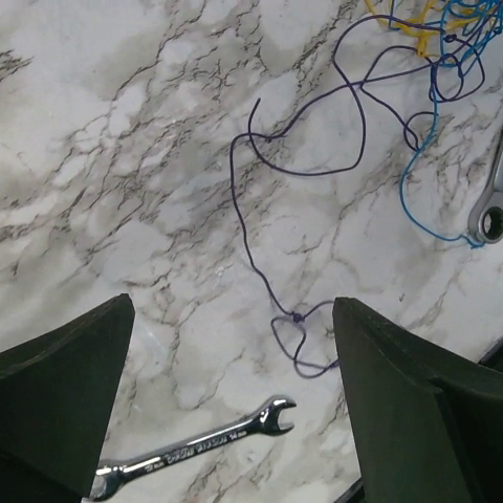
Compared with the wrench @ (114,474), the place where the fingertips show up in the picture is higher.
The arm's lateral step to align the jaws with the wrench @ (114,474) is 3.2 inches left.
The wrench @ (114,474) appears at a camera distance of 10.2 inches.
